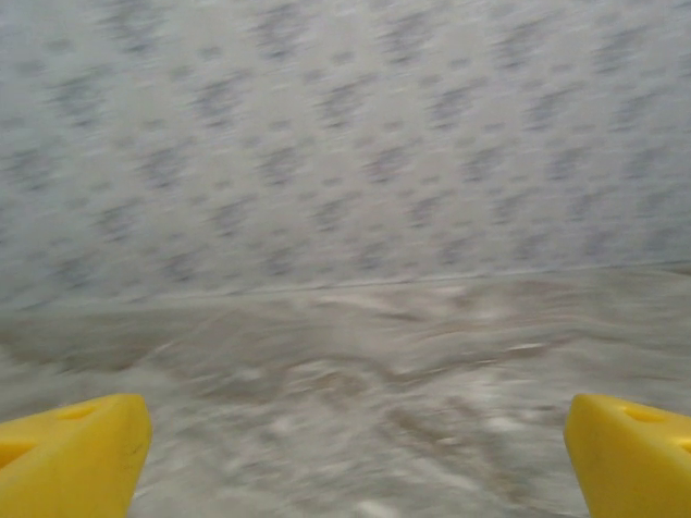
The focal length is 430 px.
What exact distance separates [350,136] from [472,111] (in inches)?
5.26

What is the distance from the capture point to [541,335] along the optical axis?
519mm

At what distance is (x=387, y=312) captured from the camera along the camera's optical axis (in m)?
0.527

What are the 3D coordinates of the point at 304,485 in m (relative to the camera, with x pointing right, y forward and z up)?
(-0.035, 0.361, -0.193)

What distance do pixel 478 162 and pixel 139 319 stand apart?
1.406ft

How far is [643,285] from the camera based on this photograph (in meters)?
0.611

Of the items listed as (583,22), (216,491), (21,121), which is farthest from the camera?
(583,22)

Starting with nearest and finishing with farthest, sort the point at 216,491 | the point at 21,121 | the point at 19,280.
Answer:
1. the point at 216,491
2. the point at 21,121
3. the point at 19,280

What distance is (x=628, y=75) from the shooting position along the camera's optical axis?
458mm

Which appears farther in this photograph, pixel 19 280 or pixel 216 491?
pixel 19 280

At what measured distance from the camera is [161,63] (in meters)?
0.366

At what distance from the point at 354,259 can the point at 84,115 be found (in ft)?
1.068

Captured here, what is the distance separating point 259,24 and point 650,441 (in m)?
0.392

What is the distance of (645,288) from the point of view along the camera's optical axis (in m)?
0.604

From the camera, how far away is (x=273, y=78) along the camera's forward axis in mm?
392

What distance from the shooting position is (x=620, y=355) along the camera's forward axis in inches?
19.84

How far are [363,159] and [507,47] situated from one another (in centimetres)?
17.8

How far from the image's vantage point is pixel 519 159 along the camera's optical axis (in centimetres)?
50.2

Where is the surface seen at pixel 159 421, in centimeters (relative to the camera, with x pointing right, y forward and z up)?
(-17.2, 39.4, -15.0)

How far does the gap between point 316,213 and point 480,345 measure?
0.807ft

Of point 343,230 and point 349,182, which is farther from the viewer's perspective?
point 343,230

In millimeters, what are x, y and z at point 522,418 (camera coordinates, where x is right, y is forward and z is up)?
(180, 428, -161)
